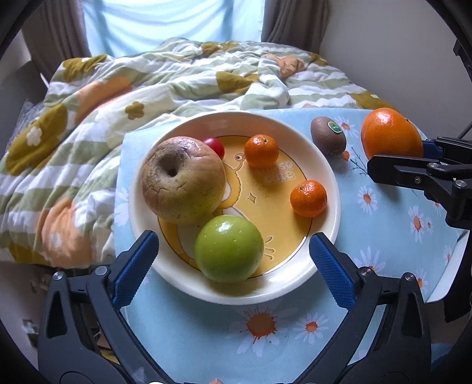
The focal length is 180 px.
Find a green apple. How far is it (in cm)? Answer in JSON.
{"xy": [228, 244], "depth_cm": 11.1}
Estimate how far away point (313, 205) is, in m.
0.151
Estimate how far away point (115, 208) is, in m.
0.172
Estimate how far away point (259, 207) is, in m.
0.179
